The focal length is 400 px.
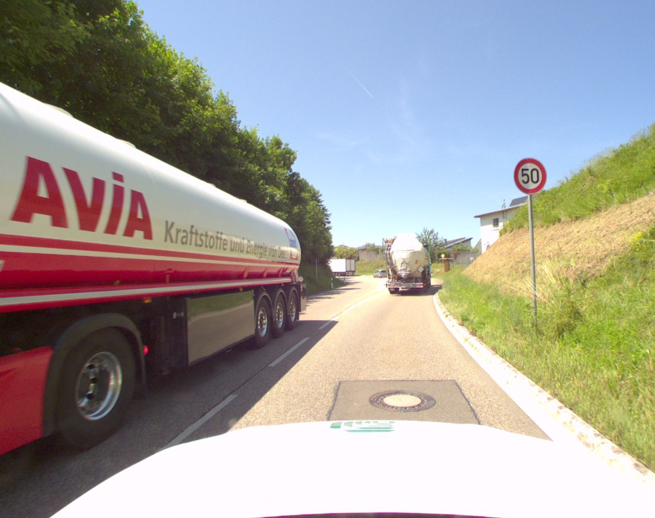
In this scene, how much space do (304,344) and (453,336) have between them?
130 inches

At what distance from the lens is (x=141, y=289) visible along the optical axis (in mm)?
4619

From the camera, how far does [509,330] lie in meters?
7.41

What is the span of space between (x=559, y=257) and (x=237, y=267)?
922 cm

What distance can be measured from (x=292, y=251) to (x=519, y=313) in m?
6.17

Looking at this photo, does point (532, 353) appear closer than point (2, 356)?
No

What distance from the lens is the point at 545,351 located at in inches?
206

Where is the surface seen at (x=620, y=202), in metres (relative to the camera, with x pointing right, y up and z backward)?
(8.92, 1.68, -11.54)

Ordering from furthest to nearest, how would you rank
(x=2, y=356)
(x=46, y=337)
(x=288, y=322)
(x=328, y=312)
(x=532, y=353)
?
(x=328, y=312) → (x=288, y=322) → (x=532, y=353) → (x=46, y=337) → (x=2, y=356)

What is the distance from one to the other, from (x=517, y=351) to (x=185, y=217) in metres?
4.92

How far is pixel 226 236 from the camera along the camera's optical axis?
6805 millimetres

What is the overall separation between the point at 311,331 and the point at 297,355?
10.3 ft

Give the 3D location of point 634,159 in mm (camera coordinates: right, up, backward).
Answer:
(11622, 3687, -14362)

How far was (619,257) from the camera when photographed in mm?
6701

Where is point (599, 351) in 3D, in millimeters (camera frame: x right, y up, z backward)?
(3298, -1099, -4583)

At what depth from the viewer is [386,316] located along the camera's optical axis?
13412 millimetres

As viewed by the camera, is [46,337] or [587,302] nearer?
[46,337]

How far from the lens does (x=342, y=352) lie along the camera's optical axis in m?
7.53

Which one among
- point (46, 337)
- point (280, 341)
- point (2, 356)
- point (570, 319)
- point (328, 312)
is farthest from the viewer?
point (328, 312)

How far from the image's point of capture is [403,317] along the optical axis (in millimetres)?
12864

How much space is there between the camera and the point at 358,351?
295 inches

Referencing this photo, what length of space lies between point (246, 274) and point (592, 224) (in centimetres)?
1065

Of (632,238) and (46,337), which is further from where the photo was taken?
(632,238)
